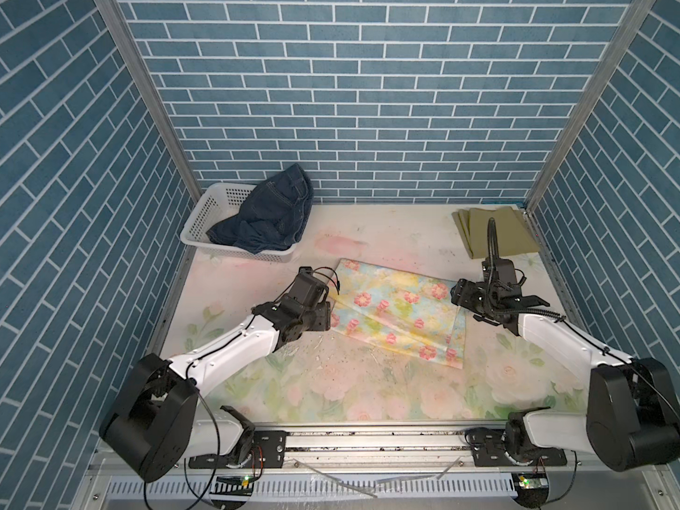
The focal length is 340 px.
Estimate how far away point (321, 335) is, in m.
0.924
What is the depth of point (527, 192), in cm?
125.2
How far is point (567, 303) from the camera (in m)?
1.053
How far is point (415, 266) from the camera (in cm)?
107.6
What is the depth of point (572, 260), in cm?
105.0
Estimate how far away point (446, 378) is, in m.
0.858
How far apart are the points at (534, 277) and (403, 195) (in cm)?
50.6
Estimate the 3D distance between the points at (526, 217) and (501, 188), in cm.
13.8
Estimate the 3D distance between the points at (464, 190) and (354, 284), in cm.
55.2
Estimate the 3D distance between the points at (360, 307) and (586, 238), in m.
0.680
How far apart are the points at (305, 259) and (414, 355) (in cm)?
43.9
